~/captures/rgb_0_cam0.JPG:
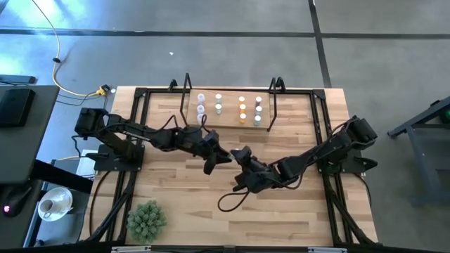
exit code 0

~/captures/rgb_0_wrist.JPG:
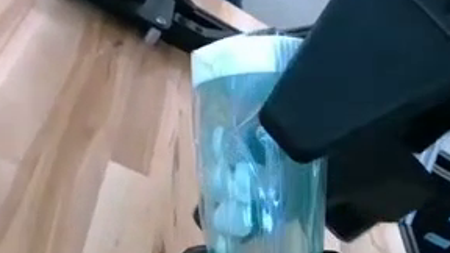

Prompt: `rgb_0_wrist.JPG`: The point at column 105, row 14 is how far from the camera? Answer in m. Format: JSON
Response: {"value_m": 0.499}

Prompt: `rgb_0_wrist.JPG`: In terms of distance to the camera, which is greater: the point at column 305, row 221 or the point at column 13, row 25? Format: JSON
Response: {"value": "point at column 13, row 25"}

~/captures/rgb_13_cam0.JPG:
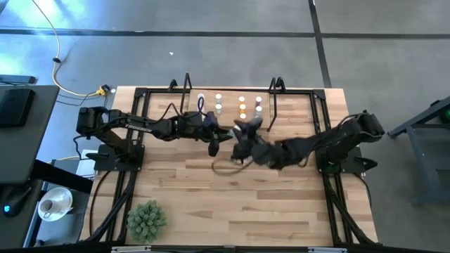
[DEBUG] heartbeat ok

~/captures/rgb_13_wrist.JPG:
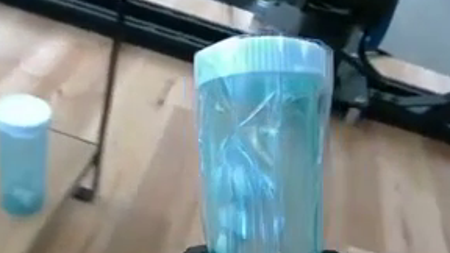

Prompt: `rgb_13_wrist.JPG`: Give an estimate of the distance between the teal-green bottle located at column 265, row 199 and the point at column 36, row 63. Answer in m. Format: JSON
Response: {"value_m": 0.427}

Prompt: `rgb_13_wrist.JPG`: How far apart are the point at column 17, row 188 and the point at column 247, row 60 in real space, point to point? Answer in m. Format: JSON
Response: {"value_m": 0.202}

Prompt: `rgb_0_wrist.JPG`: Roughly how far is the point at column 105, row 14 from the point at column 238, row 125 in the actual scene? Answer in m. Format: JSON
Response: {"value_m": 0.432}

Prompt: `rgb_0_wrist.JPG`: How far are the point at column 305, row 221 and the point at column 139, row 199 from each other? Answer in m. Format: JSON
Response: {"value_m": 0.270}

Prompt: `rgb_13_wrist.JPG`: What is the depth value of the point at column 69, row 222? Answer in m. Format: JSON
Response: {"value_m": 0.330}

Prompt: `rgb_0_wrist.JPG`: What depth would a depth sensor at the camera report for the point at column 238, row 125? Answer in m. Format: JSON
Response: {"value_m": 0.097}

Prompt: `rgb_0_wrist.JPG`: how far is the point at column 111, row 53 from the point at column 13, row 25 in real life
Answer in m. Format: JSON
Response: {"value_m": 0.084}

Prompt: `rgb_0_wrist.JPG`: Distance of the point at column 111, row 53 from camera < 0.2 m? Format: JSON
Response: {"value": false}

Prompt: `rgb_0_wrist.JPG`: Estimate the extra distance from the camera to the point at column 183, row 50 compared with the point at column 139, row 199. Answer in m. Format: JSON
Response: {"value_m": 0.180}

